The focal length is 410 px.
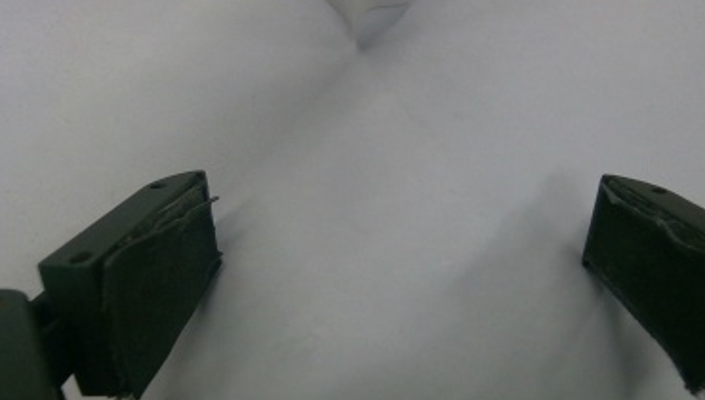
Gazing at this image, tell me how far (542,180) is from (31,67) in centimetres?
14.6

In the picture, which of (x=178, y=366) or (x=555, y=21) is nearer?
(x=178, y=366)

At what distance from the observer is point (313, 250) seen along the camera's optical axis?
97 mm

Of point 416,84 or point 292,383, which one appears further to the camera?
point 416,84

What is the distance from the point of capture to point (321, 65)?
0.396 ft

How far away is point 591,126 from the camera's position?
0.11 m

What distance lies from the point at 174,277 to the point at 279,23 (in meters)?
0.09

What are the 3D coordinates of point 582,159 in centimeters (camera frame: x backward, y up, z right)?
(-10.6, 1.1, 6.1)

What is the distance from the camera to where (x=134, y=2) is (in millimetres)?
132

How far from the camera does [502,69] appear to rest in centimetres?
11.9

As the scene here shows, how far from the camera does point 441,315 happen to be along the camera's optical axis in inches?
3.55

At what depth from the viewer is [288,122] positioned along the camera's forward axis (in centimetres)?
11.2

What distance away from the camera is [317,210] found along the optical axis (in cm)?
10.2

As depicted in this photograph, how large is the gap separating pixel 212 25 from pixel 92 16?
0.04 meters

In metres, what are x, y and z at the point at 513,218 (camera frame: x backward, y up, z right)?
(-0.099, -0.004, 0.040)

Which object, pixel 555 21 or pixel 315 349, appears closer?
pixel 315 349

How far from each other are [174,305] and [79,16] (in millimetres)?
110

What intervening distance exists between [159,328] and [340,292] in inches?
1.50

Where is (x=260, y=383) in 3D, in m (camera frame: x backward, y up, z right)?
(-0.085, -0.038, -0.019)

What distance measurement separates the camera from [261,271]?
95 millimetres
